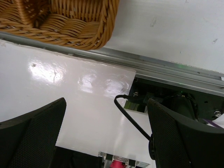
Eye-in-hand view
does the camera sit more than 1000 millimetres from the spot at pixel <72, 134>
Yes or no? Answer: no
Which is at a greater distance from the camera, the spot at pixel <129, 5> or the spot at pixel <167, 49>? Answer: the spot at pixel <167, 49>
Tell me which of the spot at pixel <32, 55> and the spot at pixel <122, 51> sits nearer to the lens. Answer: the spot at pixel <122, 51>
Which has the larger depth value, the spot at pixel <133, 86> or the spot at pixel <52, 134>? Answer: the spot at pixel <133, 86>
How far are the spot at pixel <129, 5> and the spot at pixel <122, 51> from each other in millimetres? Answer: 72 millimetres
